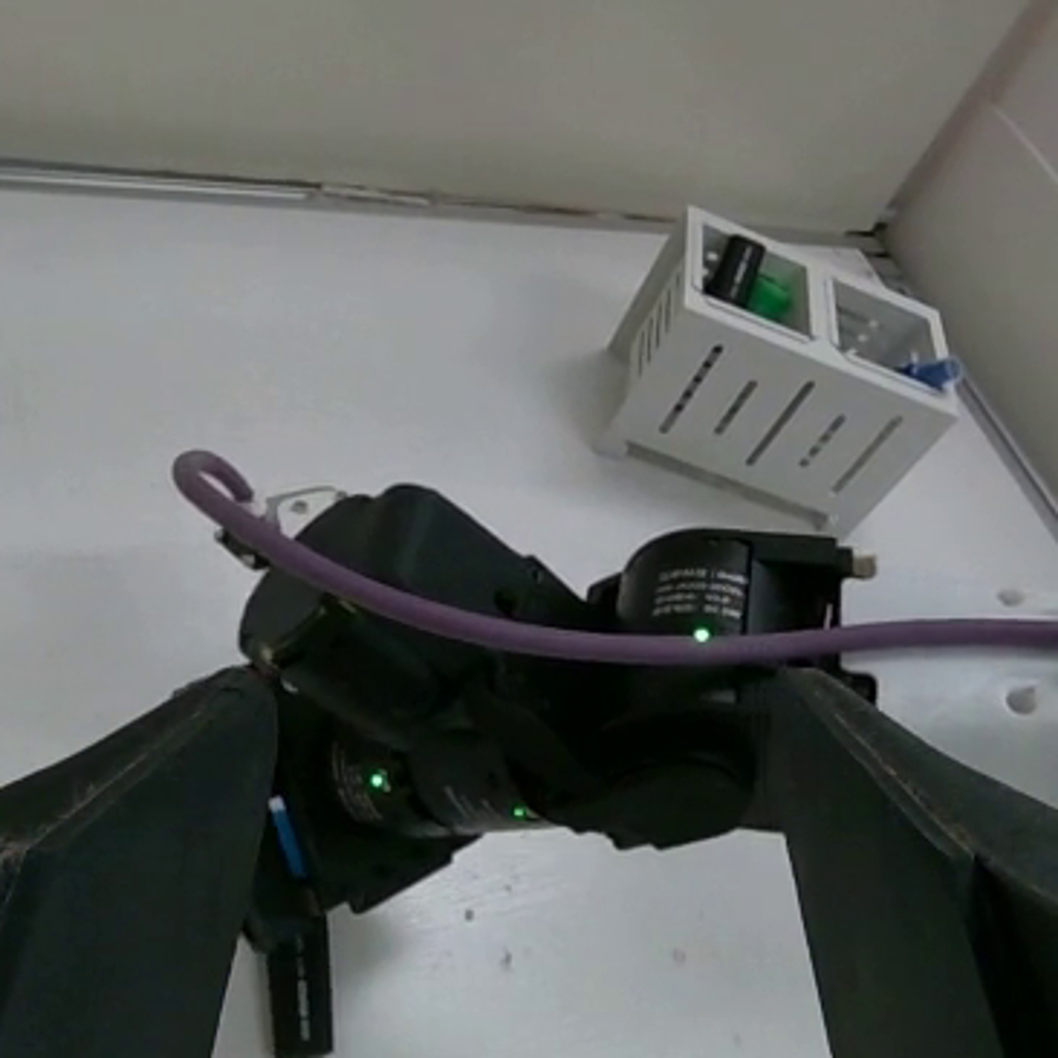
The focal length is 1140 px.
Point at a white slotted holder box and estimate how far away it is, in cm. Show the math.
Location: (796, 411)
Endpoints: (624, 320), (932, 443)
Apparent size = √((932 − 624)² + (443 − 320)²) = 332 px
Physical size ≈ 21.9 cm
Distance = focal length × physical size / apparent size = 1140 × 21.9 / 332 = 75.2 cm
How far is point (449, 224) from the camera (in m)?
0.817
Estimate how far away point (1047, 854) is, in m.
0.083
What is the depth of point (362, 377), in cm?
69.5
